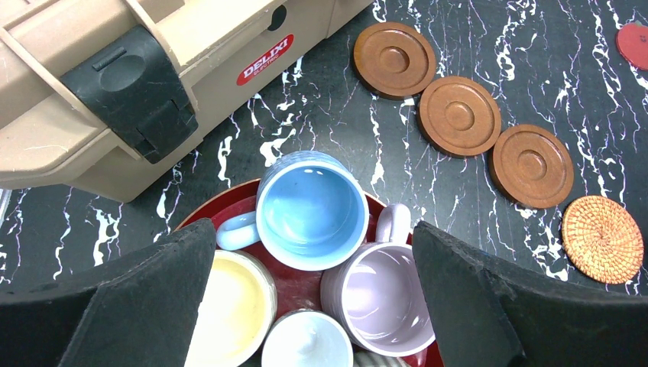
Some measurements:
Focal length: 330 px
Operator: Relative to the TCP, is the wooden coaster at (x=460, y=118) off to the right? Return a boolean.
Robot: True
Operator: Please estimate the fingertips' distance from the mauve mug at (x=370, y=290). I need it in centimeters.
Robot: 21.3
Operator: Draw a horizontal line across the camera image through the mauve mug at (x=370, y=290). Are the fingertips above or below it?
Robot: Above
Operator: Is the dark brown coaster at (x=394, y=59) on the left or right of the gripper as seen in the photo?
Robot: right
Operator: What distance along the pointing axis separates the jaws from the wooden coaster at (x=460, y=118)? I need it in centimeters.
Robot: 25.1
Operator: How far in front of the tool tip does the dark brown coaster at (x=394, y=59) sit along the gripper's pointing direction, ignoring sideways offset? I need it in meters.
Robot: 0.318
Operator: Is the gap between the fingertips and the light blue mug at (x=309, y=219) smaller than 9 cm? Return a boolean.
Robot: False
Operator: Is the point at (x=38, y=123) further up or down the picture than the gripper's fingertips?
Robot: Up
